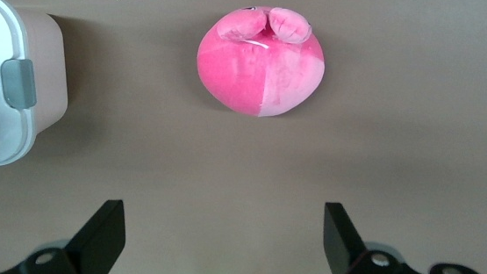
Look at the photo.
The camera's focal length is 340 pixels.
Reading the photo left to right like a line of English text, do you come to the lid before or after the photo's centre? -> Before
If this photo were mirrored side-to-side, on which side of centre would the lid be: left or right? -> Right
